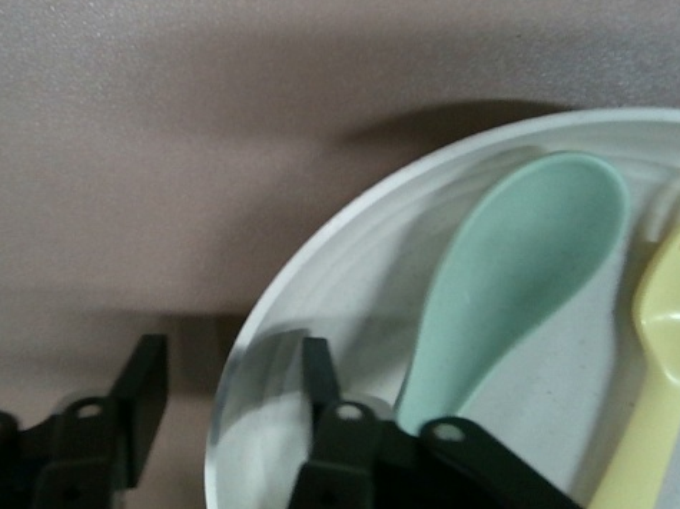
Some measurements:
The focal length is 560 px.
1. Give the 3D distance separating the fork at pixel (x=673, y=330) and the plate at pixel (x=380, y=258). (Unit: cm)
8.1
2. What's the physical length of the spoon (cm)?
6.9
